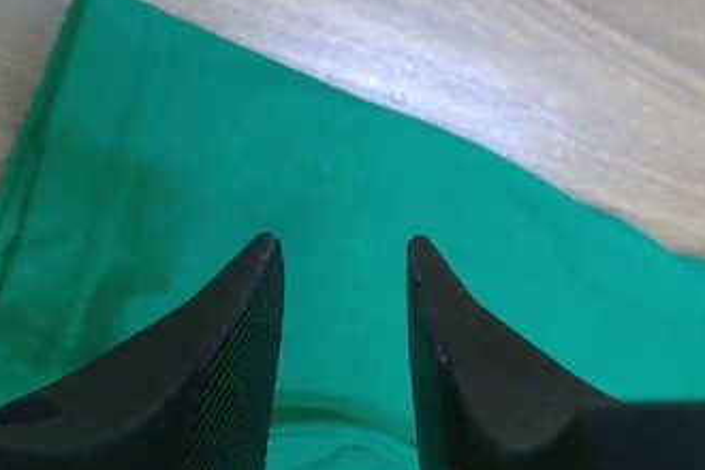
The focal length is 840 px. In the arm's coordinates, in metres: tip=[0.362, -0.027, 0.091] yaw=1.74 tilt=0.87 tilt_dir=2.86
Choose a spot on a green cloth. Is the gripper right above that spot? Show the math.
Green cloth: at (171, 146)
Spot straight below the gripper: (218, 191)
Error right in the picture ≈ -0.012 m
Error up in the picture ≈ 0.012 m
Picture right, in the arm's axes = (cos(yaw), sin(yaw)) = (cos(1.74), sin(1.74)) = (-0.168, 0.986)
Picture up, in the arm's axes = (-sin(yaw), cos(yaw)) = (-0.986, -0.168)
Move = error right · picture right + error up · picture up = -0.012 · (-0.168, 0.986) + 0.012 · (-0.986, -0.168) = (-0.010, -0.014) m
New position = tip + move = (0.362, -0.027) + (-0.010, -0.014) = (0.352, -0.041) m
Length of the move = √((-0.010)² + (-0.014)²) = 0.017 m
Lined up (within 0.02 m)? 0.017 < 0.02, so yes
